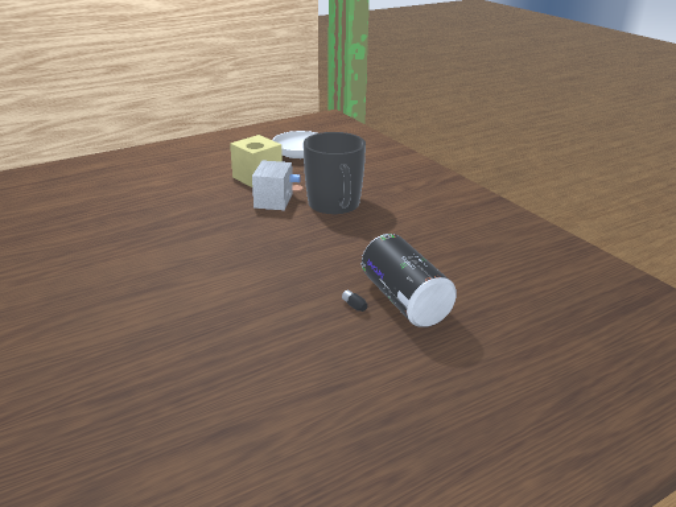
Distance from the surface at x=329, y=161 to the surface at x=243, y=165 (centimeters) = 19 cm
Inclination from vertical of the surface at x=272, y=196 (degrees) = 0 degrees
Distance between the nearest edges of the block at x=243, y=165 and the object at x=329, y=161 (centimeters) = 8 cm
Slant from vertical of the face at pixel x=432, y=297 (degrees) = 0 degrees
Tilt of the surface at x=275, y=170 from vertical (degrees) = 89 degrees
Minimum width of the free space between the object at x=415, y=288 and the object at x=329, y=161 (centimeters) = 15 cm
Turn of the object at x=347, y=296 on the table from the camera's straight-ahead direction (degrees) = 40 degrees
